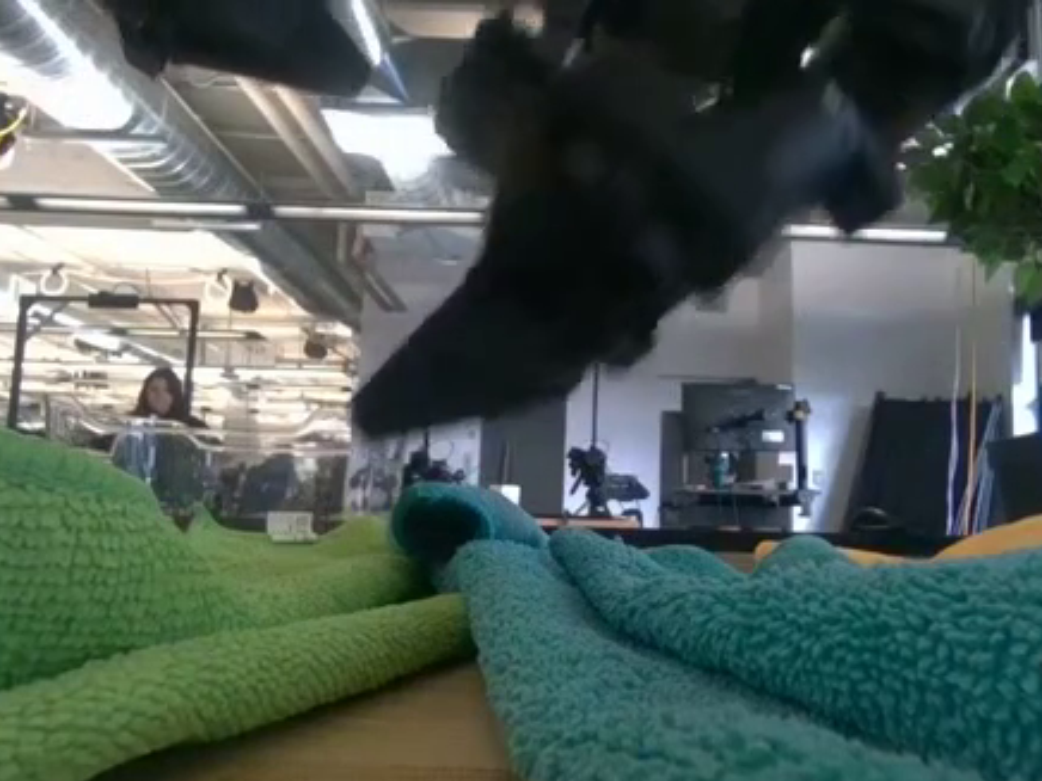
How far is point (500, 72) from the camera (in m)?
0.247
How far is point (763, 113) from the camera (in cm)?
26.7
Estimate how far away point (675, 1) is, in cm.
26.9
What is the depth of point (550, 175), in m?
0.269
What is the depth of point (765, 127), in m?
0.266
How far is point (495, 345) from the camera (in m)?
0.228
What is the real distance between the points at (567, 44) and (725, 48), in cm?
7.5
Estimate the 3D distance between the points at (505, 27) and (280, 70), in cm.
15.1
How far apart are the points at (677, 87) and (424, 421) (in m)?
0.134
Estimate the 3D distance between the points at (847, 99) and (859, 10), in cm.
2.9
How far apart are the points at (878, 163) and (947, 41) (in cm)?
4.4
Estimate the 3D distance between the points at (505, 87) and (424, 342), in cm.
8.8
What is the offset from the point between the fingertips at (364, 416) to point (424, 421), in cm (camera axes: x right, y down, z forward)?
1.5, 0.1, 2.0
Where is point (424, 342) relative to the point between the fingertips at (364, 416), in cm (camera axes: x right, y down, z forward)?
2.2, -2.1, -1.7
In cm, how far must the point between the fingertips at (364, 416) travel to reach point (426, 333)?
3.7
